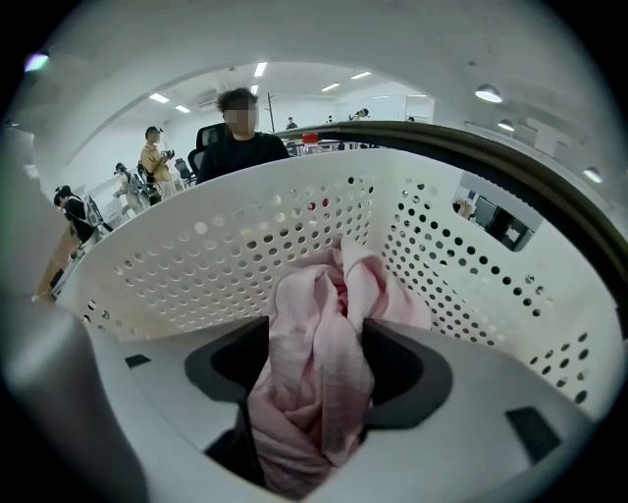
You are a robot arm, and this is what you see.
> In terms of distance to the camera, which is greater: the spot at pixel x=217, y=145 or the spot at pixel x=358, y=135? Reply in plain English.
The spot at pixel x=217, y=145.
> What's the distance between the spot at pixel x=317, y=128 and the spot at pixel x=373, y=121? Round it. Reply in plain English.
Close to 38 centimetres.
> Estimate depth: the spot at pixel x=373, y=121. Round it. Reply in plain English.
Around 35 centimetres.
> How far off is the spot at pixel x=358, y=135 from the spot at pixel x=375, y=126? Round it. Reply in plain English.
Straight line: 8 centimetres.
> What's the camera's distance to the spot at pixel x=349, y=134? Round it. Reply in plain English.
45 centimetres.
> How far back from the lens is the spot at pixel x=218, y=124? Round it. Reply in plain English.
Roughly 69 centimetres from the viewpoint.
